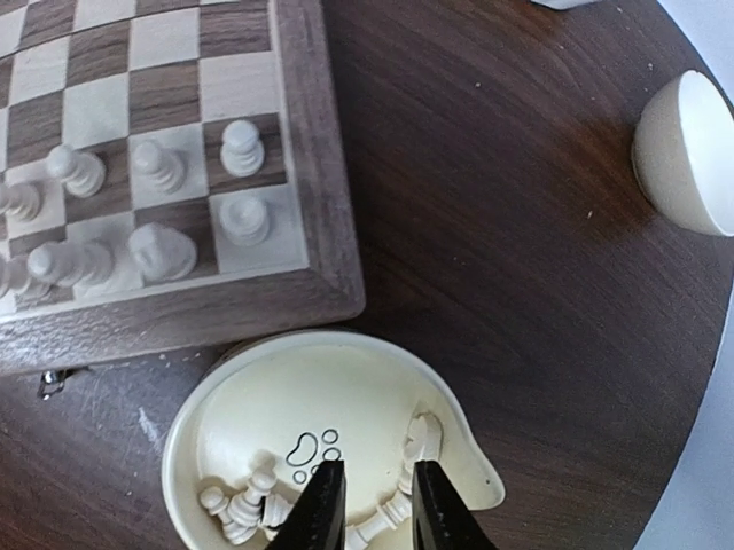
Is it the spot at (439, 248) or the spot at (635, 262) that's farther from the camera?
the spot at (635, 262)
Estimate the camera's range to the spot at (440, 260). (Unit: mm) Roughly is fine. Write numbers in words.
one hundred eighty-nine millimetres
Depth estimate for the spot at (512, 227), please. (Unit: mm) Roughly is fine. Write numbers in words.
two hundred two millimetres
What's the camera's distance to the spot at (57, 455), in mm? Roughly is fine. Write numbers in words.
one hundred thirty-two millimetres
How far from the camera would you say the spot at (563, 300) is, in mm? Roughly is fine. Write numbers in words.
two hundred twelve millimetres
